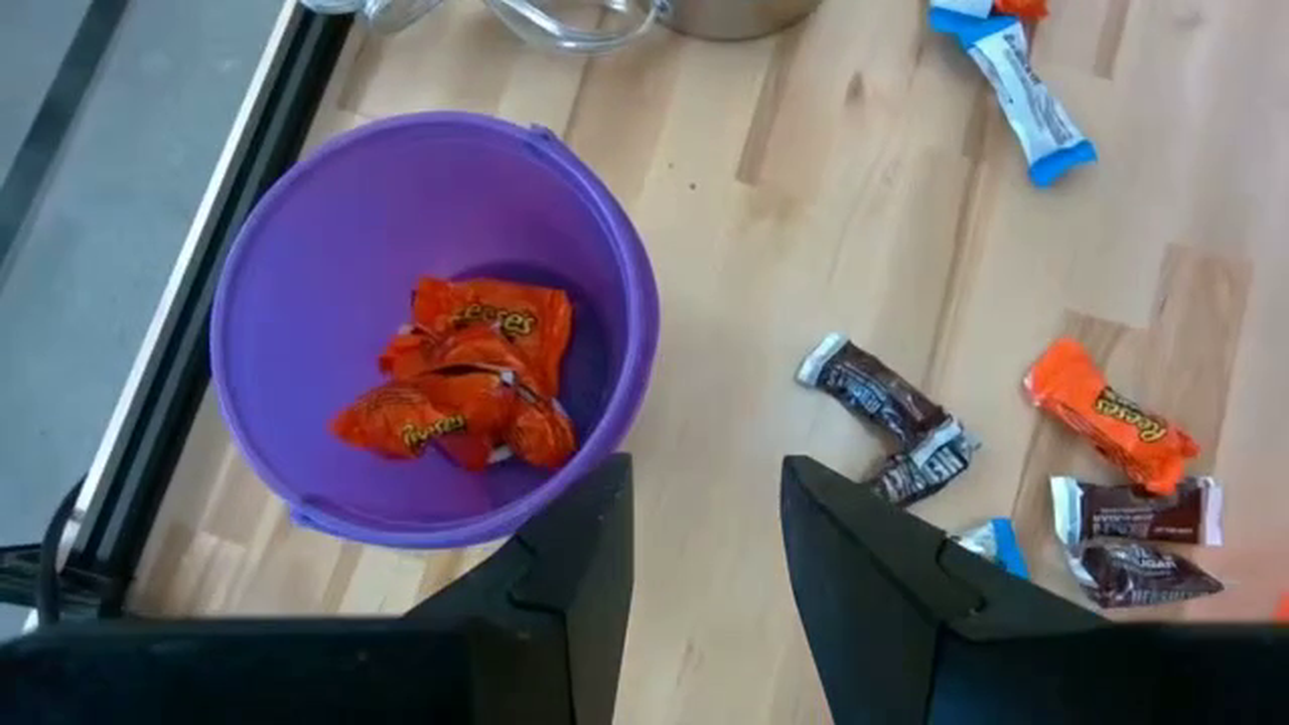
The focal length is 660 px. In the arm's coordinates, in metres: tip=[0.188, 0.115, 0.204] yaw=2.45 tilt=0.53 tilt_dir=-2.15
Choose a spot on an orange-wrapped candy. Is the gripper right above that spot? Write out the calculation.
Orange-wrapped candy: at (454, 305)
Spot straight below the gripper: (702, 484)
Gap right in the image ~ -0.118 m
Gap up in the image ~ 0.086 m
Image right, in the arm's axes = (cos(yaw), sin(yaw)) = (cos(2.45), sin(2.45)) = (-0.770, 0.638)
Image up, in the arm's axes = (-sin(yaw), cos(yaw)) = (-0.638, -0.770)
Move = gap right * image right + gap up * image up = -0.118 * (-0.770, 0.638) + 0.086 * (-0.638, -0.770) = (0.036, -0.142) m
Target = tip + move = (0.188, 0.115) + (0.036, -0.142) = (0.224, -0.027) m
Length of the move = sqrt(0.036**2 + (-0.142)**2) = 0.146 m
Lined up (within 0.02 m)? 0.146 >= 0.02, so no
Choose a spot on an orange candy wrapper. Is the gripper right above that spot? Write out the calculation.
Orange candy wrapper: at (1130, 433)
Spot straight below the gripper: (702, 484)
Gap right in the image ~ 0.196 m
Gap up in the image ~ 0.022 m
Image right, in the arm's axes = (cos(yaw), sin(yaw)) = (cos(2.45), sin(2.45)) = (-0.770, 0.638)
Image up, in the arm's axes = (-sin(yaw), cos(yaw)) = (-0.638, -0.770)
Move = gap right * image right + gap up * image up = 0.196 * (-0.770, 0.638) + 0.022 * (-0.638, -0.770) = (-0.165, 0.108) m
Target = tip + move = (0.188, 0.115) + (-0.165, 0.108) = (0.023, 0.223) m
Length of the move = sqrt((-0.165)**2 + 0.108**2) = 0.197 m
Lined up (within 0.02 m)? 0.197 >= 0.02, so no
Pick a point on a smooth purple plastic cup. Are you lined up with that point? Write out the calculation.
Smooth purple plastic cup: at (446, 194)
Spot straight below the gripper: (702, 484)
Gap right in the image ~ -0.104 m
Gap up in the image ~ 0.118 m
Image right, in the arm's axes = (cos(yaw), sin(yaw)) = (cos(2.45), sin(2.45)) = (-0.770, 0.638)
Image up, in the arm's axes = (-sin(yaw), cos(yaw)) = (-0.638, -0.770)
Move = gap right * image right + gap up * image up = -0.104 * (-0.770, 0.638) + 0.118 * (-0.638, -0.770) = (0.005, -0.157) m
Target = tip + move = (0.188, 0.115) + (0.005, -0.157) = (0.193, -0.042) m
Length of the move = sqrt(0.005**2 + (-0.157)**2) = 0.157 m
Lined up (within 0.02 m)? 0.157 >= 0.02, so no
